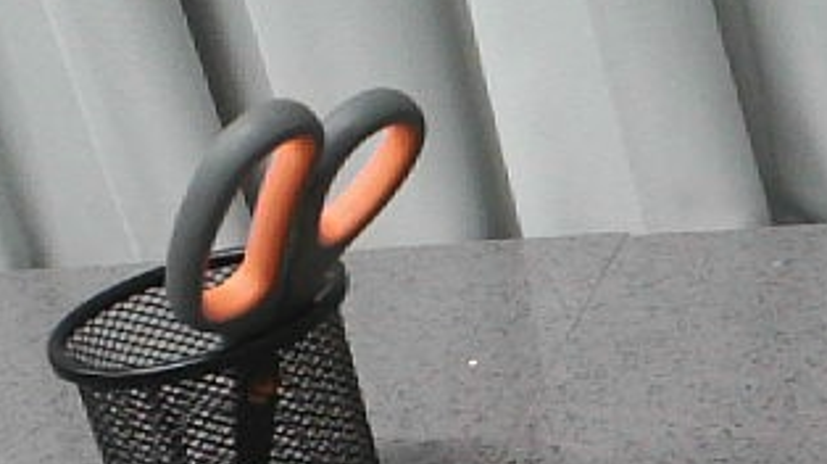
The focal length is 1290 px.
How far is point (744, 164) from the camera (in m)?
0.633
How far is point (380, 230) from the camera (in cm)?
70.1
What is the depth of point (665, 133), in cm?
62.0
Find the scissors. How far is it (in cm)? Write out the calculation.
Pixel: (304, 228)
Edge pixels: (190, 323), (358, 93)
Size in the image = √((358 - 190)² + (323 - 93)²) = 285 px
Physical size ≈ 7.2 cm
Depth = focal length × physical size / size in the image = 1290 × 7.2 / 285 = 32.6 cm
